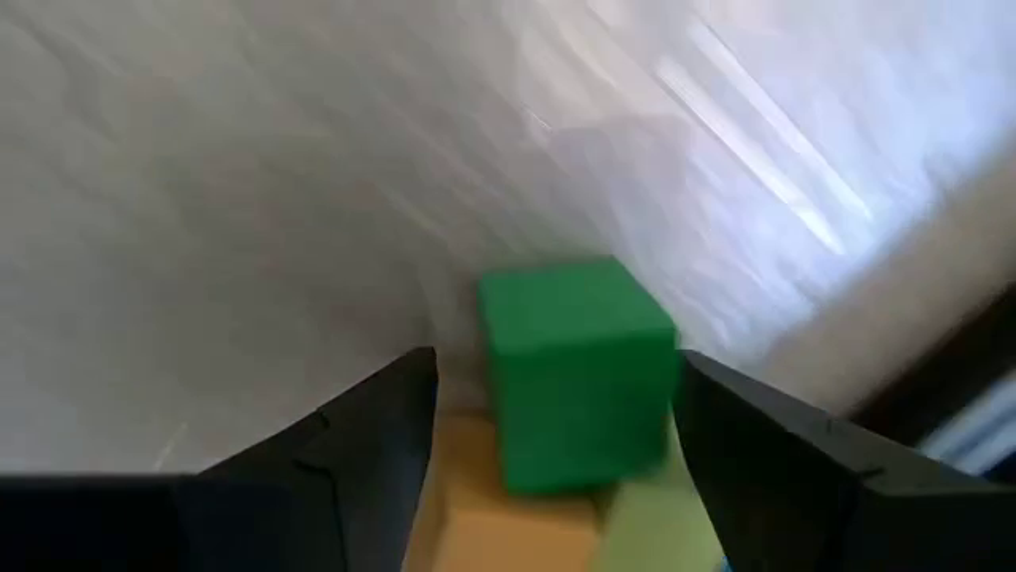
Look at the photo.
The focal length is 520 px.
how wide the green block at x=580, y=328 is in cm? Just the number.
3.0
How long is the green block at x=580, y=328 in actual size in cm? Just the number.
4.2
How far from the camera would you say the green block at x=580, y=328 is in cm? Just the number.
8.4
Kindly provide the distance between the green block at x=580, y=328 and the tan-and-orange block at x=484, y=531. Measure in cm. Just the number.
4.1
What's the z-distance of the tan-and-orange block at x=484, y=531 from the camera in cm? Just the number.
9.1
